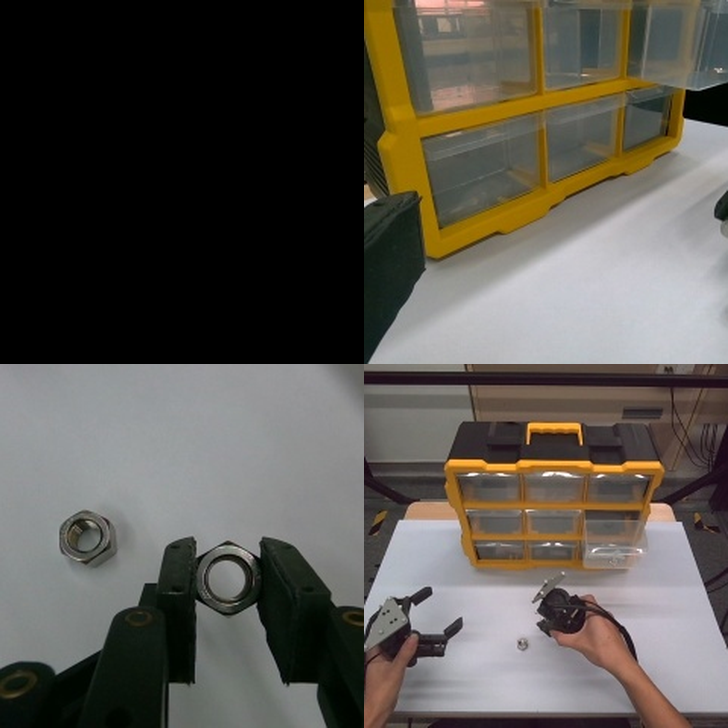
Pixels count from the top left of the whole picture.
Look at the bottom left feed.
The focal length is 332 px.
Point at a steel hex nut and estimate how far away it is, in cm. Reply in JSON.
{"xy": [204, 582], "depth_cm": 9.3}
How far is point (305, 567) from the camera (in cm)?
8.4
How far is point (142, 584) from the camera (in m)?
0.143
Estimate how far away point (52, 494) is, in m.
0.151
